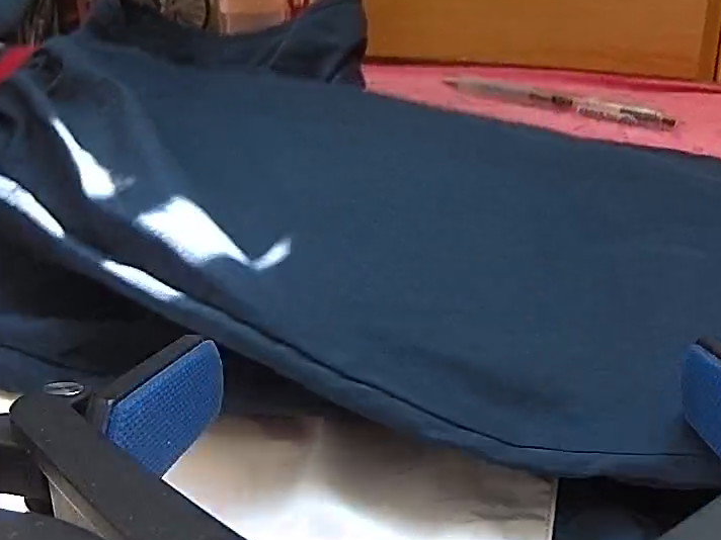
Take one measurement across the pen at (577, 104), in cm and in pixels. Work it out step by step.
Actual span ≈ 13.6 cm
Edges: (445, 82), (676, 122)
Span in pixels = sqrt((676 - 445)^2 + (122 - 82)^2) = 234 px
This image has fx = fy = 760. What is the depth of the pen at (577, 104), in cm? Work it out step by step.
Distance from the camera = focal length * actual span / span in pixels = 760 * 13.6 / 234 = 44.2 cm
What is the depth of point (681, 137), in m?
0.40
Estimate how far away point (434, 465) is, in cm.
16.4
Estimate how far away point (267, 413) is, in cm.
16.9
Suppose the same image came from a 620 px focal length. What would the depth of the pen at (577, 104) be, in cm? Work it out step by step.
Distance from the camera = focal length * actual span / span in pixels = 620 * 13.6 / 234 = 36.0 cm
